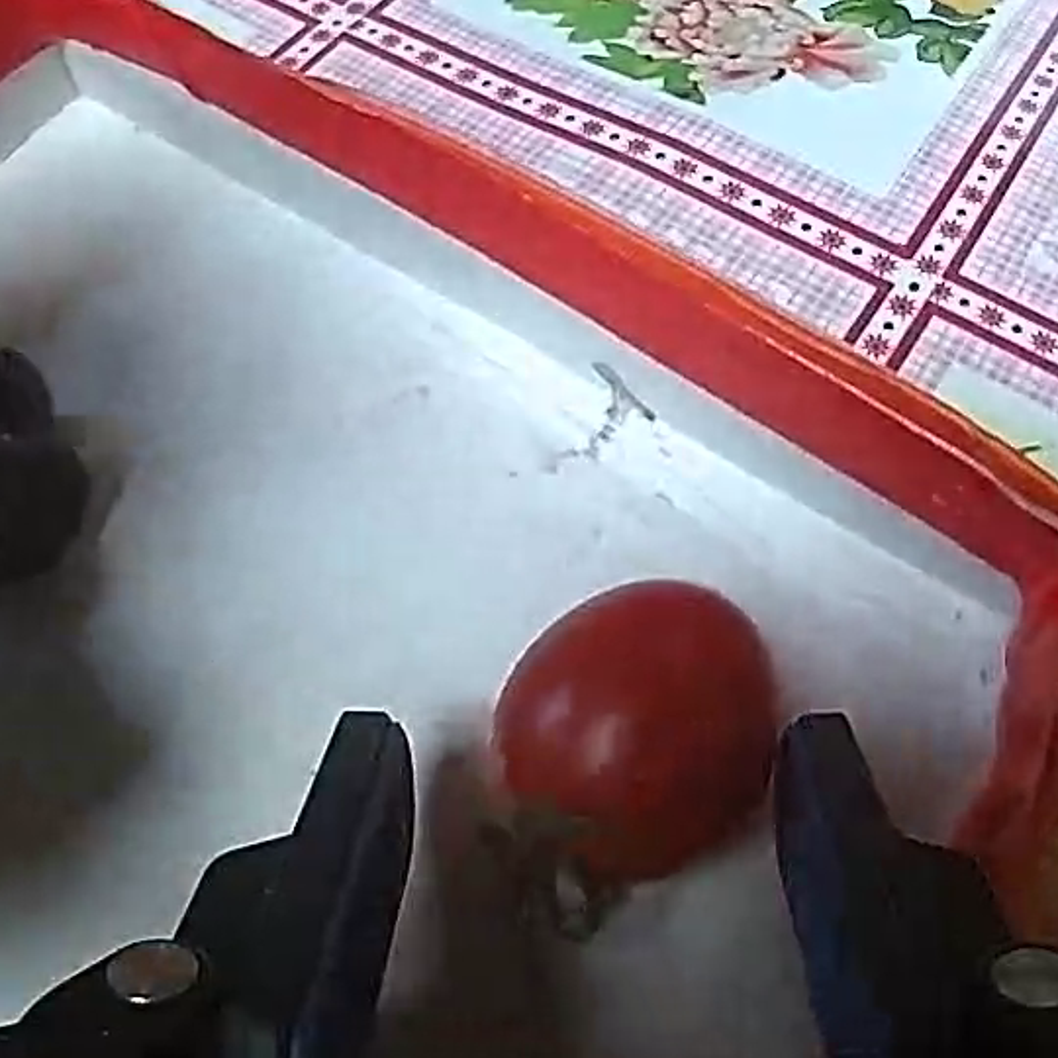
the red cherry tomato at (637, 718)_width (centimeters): 3.0
